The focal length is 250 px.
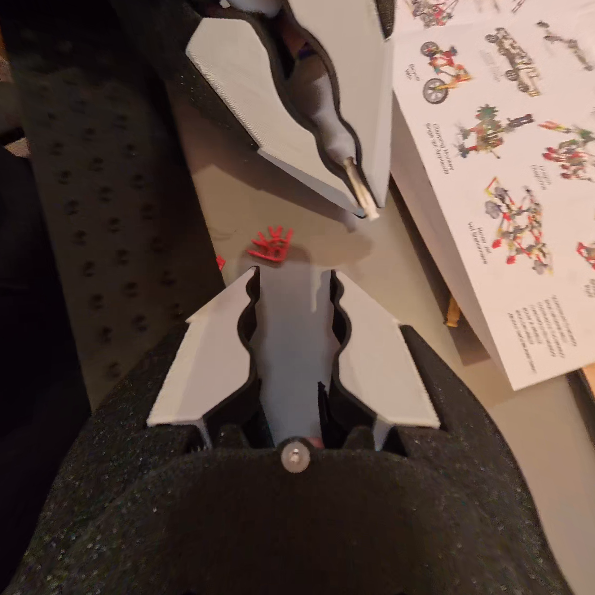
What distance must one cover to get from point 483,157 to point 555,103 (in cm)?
5.3

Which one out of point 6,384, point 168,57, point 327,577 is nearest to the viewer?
point 327,577

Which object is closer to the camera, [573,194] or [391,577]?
[391,577]

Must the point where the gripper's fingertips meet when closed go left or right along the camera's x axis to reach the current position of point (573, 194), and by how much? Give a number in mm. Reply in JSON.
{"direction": "right", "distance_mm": 141}

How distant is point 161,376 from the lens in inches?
2.86

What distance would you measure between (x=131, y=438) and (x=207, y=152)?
0.181m

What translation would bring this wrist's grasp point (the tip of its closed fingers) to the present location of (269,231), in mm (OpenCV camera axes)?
(-19, -29, 15)

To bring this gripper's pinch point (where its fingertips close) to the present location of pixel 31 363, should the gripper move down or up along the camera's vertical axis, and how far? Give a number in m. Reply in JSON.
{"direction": "down", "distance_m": 0.056}

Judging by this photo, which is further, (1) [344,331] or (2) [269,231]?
(2) [269,231]

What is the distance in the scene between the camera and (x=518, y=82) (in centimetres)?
13.9

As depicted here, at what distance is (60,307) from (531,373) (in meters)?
0.273

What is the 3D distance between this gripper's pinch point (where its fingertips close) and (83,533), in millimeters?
128

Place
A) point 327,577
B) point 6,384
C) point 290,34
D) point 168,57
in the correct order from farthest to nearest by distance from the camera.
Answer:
point 6,384 > point 290,34 > point 168,57 > point 327,577

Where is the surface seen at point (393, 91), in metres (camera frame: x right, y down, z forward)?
(0.054, -0.115, 0.140)

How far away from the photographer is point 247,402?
0.071 metres

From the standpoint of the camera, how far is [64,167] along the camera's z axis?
6.40 inches

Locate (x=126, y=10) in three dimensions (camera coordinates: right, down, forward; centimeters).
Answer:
(-6.0, -10.1, 8.8)

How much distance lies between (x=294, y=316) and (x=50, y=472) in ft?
0.621

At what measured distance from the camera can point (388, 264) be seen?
158 mm

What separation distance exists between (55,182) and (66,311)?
8.4cm

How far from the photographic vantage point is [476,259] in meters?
0.123

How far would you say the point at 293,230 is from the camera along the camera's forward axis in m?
0.165

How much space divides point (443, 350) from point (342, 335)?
0.083m

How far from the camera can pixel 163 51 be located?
9.4 cm

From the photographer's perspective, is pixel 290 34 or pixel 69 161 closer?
pixel 290 34

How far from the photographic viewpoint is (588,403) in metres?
0.141

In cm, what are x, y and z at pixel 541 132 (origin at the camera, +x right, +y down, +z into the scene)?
(13.1, -8.9, 13.4)
